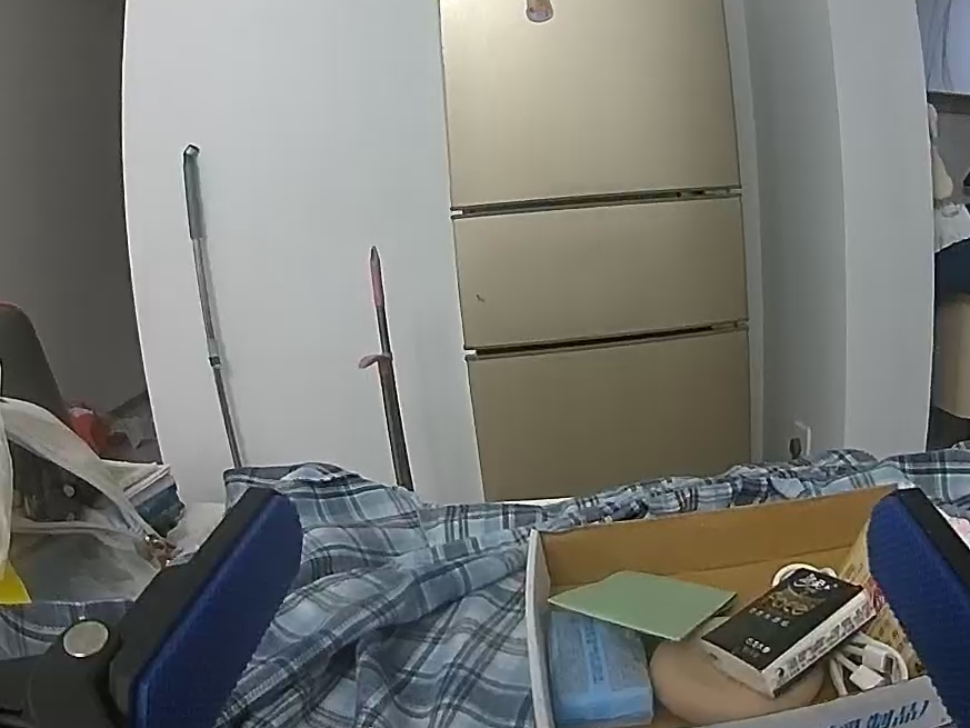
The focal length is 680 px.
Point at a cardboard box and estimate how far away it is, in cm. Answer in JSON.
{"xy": [738, 550], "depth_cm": 39.4}
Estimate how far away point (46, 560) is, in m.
0.305
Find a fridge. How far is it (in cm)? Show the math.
Location: (589, 103)
Opposite edges: (449, 153), (735, 132)
Size in the image = √((735 - 449)² + (153 - 132)²) = 287 px
Actual size ≈ 51.2 cm
Depth = focal length × actual size / size in the image = 680 × 51.2 / 287 = 121.3 cm
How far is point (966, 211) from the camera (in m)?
1.391
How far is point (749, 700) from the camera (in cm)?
25.1
